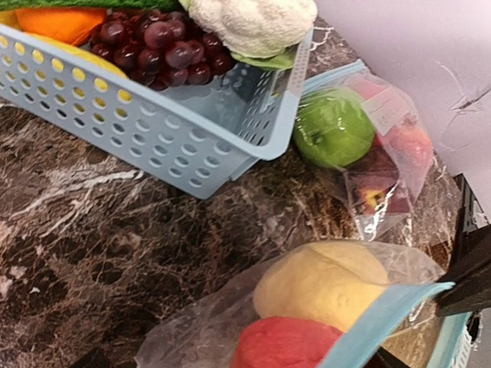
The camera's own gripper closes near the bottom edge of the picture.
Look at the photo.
What left/right and up/down correction puts the green apple at (333, 129) dead ahead of the jaws?
Answer:
right 8.3 centimetres / up 5.4 centimetres
Is the TCP nearer the cauliflower at (255, 28) or the light-blue basket at (195, 138)?
Answer:
the light-blue basket
Tool tip moves 36 centimetres along its heading. Still short of the green apple at (333, 129) afterwards?
Answer:
nope
